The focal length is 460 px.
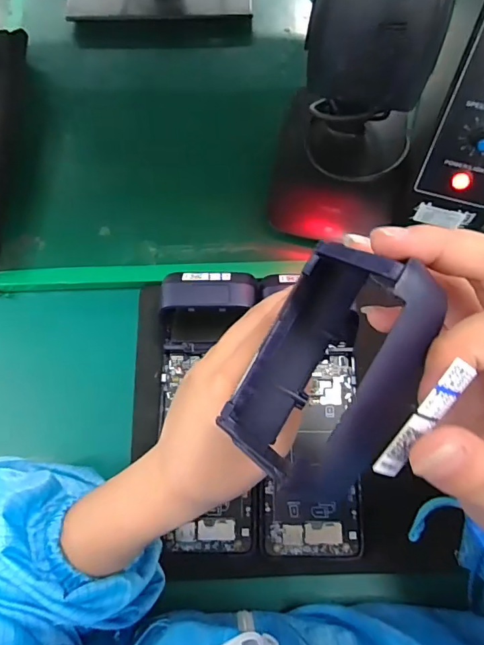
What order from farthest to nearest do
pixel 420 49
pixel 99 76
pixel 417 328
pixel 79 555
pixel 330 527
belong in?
pixel 99 76, pixel 330 527, pixel 79 555, pixel 420 49, pixel 417 328

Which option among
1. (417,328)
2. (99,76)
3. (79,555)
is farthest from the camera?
(99,76)

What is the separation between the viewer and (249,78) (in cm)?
50.3

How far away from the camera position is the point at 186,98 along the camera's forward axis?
0.510 meters

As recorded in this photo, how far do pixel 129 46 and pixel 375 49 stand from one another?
40.7 centimetres

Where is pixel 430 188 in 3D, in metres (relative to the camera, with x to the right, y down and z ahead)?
(0.154, -0.108, 0.368)

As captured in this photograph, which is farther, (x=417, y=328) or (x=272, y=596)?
(x=272, y=596)

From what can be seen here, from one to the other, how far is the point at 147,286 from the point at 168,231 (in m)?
0.057

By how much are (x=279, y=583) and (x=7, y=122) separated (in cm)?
48.7

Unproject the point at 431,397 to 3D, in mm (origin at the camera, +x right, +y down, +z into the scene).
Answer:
(52, 21, 122)

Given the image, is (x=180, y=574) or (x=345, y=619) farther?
(x=180, y=574)

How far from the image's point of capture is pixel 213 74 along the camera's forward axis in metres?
0.519

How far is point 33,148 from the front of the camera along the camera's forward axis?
0.469m

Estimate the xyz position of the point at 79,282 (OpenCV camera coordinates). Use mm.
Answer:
(-152, -36, 437)

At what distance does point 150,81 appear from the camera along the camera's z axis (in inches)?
20.81

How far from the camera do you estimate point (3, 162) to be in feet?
1.445

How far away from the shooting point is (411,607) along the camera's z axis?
32.6cm

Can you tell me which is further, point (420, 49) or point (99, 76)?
point (99, 76)

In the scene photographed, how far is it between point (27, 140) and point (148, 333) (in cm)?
23.7

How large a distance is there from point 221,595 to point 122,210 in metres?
0.357

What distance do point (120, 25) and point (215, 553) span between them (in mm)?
565

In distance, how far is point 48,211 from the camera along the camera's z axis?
0.453 m

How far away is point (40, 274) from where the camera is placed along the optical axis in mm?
436
